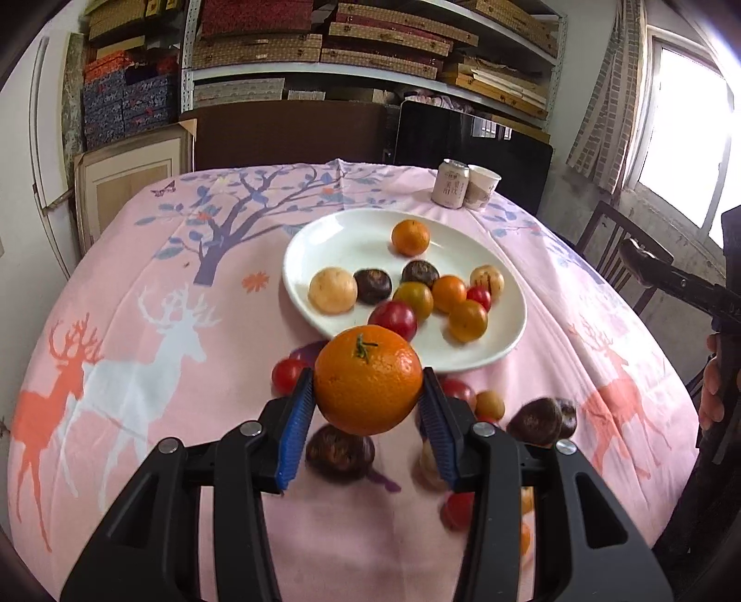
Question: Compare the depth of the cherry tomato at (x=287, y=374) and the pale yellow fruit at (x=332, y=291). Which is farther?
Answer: The pale yellow fruit, I'd say.

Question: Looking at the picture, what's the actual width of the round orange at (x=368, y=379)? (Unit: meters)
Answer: Looks like 0.043 meters.

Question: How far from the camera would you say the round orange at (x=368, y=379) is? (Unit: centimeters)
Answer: I'd say 9.8 centimeters.

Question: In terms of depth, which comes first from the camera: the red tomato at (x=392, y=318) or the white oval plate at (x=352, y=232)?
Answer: The closer one is the red tomato.

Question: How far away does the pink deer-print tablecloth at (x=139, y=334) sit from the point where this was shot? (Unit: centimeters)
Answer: Estimated at 20.3 centimeters.

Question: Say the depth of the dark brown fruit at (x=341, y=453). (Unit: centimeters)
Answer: 15.5 centimeters.

